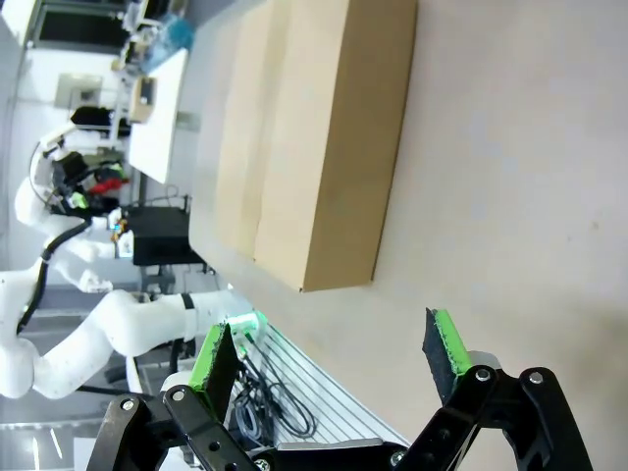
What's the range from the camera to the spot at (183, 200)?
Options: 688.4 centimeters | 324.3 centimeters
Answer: 324.3 centimeters
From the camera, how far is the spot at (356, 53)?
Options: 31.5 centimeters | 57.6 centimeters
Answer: 31.5 centimeters
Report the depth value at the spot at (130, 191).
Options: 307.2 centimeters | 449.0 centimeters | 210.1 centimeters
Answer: 449.0 centimeters
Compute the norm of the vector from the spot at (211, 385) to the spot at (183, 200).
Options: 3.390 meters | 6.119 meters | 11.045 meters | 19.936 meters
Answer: 3.390 meters
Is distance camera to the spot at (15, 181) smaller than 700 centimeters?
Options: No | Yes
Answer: Yes
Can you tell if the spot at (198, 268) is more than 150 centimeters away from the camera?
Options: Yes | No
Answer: Yes
